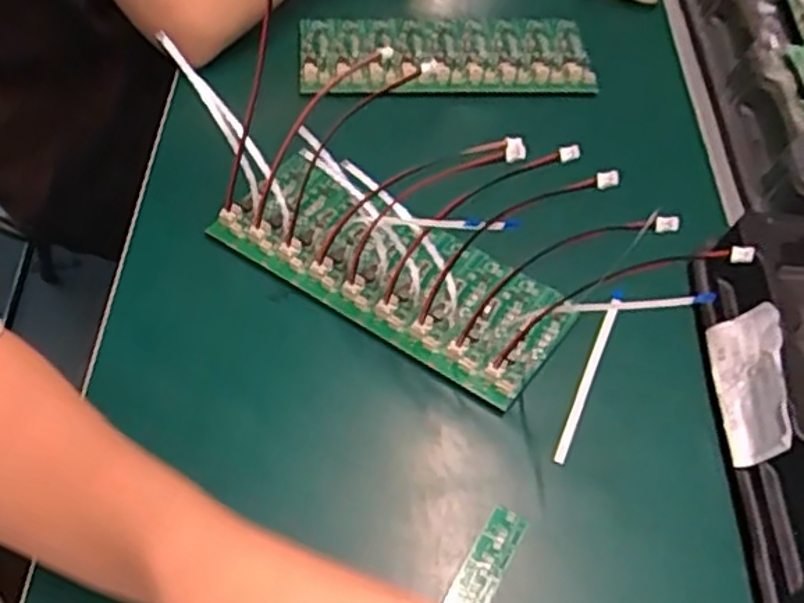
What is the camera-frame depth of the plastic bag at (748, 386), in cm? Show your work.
Edges: (740, 314), (766, 462)
Physical span across the view: about 7.1 cm
Span in pixels = sqrt((766 - 740)^2 + (462 - 314)^2) = 150 px
Focal length: about 790 px
Distance = focal length * physical span / span in pixels = 790 * 7.1 / 150 = 37.4 cm
